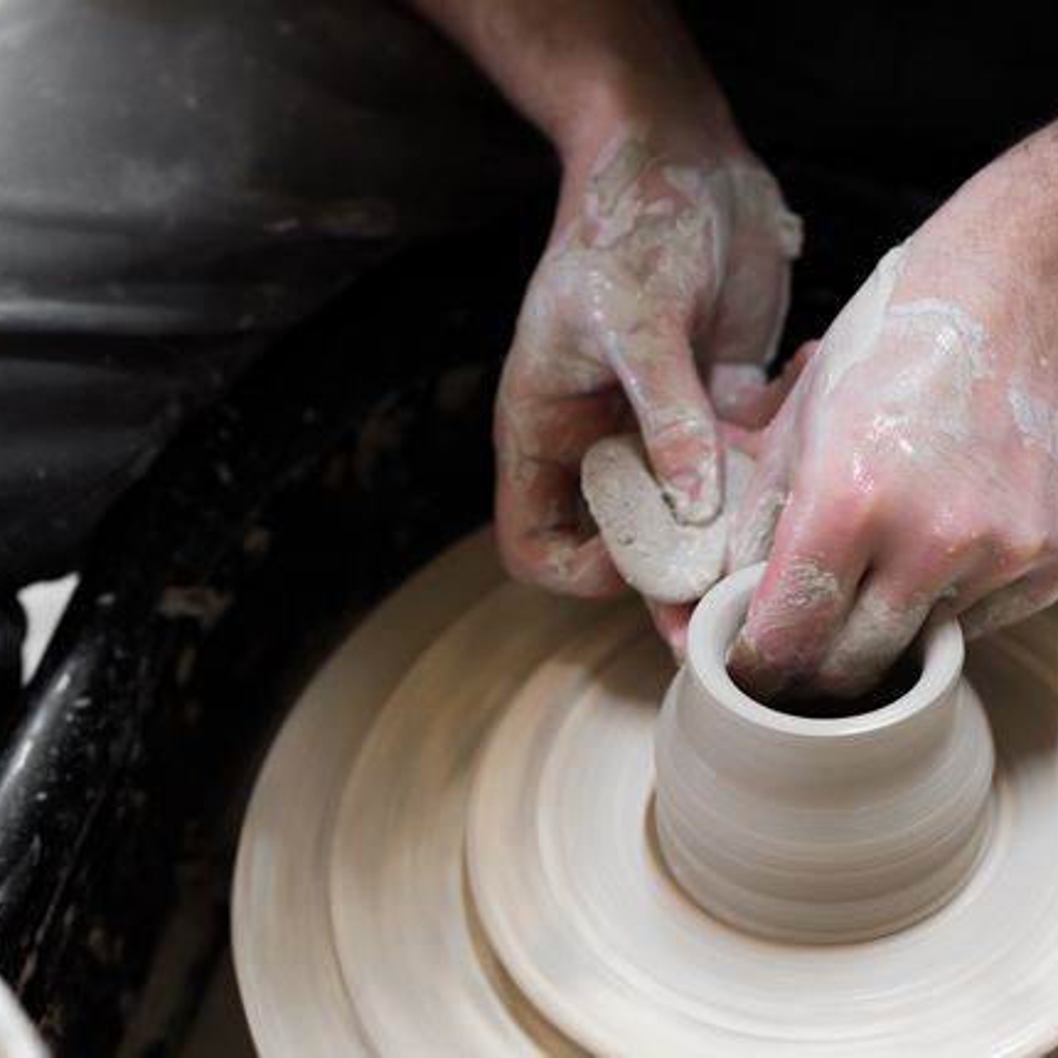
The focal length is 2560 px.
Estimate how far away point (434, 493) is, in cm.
104.1
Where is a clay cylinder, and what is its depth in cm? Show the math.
Pixel: (818, 793)
Opposite edges: (660, 759), (985, 827)
Size in the image = sqrt((985 - 660)^2 + (827 - 759)^2) = 332 px
Real size: about 10.0 cm
Distance = focal length * real size / size in the image = 2560 * 10.0 / 332 = 77.1 cm
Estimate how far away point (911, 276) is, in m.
0.805
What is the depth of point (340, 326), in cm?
95.0
